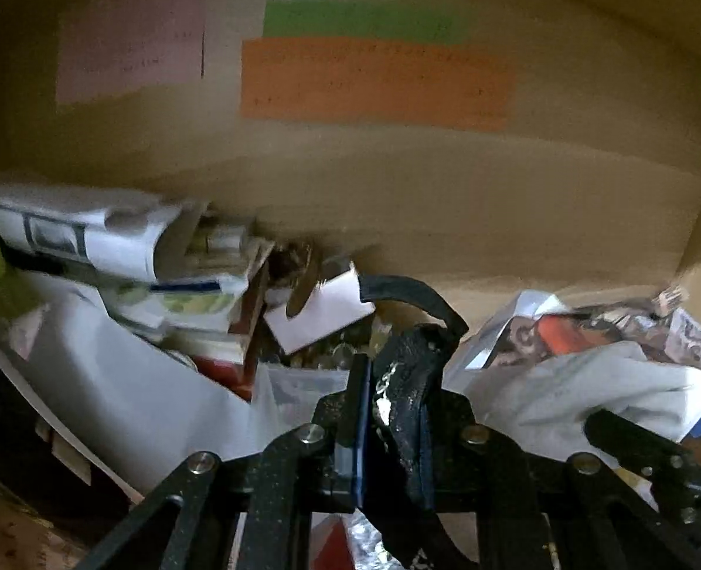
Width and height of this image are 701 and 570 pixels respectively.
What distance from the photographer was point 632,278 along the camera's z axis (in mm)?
343

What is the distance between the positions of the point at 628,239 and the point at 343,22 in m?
0.360

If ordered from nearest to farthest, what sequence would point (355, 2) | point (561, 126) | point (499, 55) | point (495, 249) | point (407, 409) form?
point (407, 409)
point (355, 2)
point (499, 55)
point (561, 126)
point (495, 249)

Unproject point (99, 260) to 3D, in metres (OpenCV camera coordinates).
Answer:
(-0.126, -0.011, 0.148)

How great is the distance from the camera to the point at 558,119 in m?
0.242

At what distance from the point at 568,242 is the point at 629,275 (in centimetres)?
12.7

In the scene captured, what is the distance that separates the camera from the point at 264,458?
75 millimetres

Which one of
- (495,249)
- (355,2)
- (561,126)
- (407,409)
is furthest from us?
(495,249)

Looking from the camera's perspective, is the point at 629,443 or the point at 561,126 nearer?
the point at 629,443

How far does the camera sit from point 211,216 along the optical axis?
0.869 ft

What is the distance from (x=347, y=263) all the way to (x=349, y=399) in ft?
0.528

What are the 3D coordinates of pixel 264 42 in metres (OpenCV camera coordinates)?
(-0.066, -0.166, 0.205)

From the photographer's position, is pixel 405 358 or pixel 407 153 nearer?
pixel 405 358

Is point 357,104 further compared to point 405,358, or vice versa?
point 357,104

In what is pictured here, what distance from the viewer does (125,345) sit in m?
0.170

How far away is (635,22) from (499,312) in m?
0.315

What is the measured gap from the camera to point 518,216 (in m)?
0.293

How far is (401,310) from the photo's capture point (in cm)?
33.7

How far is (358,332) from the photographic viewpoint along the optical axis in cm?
27.2

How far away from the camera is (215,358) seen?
0.216 metres

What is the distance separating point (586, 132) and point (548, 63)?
7.6 cm

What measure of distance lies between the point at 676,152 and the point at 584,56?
17.1cm

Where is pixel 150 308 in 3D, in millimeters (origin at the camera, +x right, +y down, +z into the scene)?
(-112, 13, 179)
